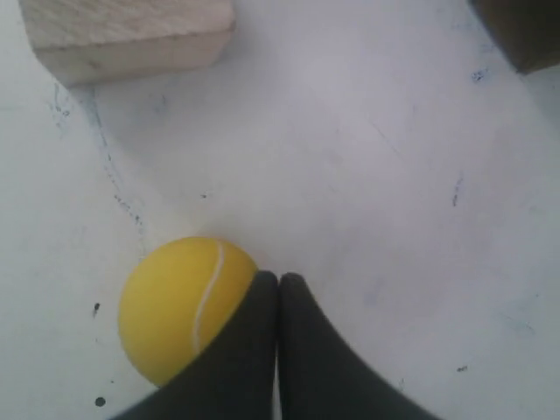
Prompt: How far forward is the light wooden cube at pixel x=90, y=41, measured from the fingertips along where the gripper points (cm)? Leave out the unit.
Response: 3.1

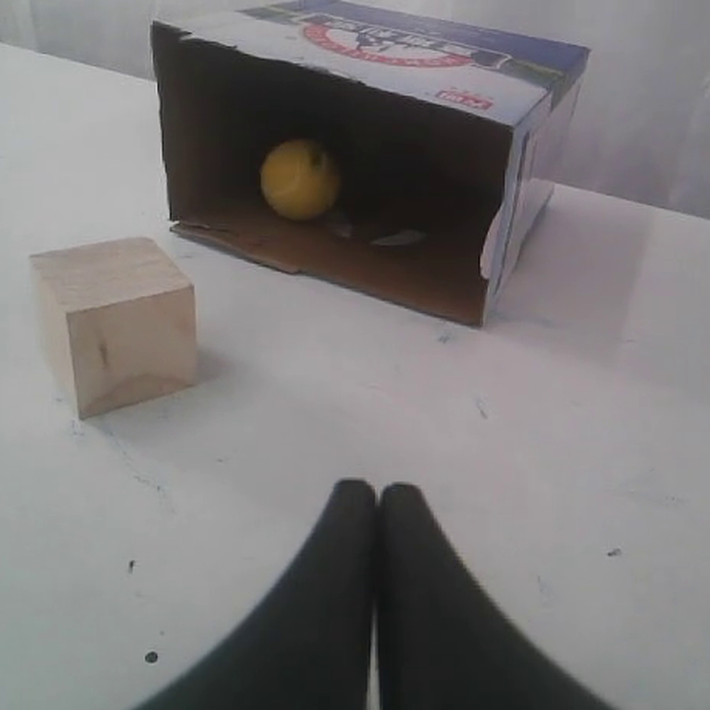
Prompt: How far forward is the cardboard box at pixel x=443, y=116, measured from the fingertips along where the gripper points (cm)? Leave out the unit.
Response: 35.3

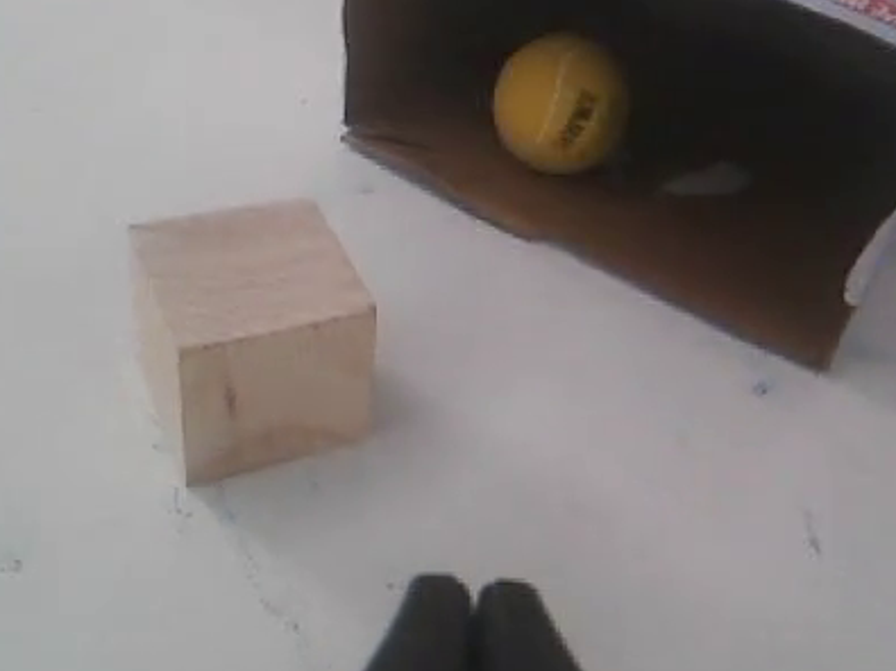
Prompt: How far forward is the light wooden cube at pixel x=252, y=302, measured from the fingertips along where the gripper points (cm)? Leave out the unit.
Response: 21.5

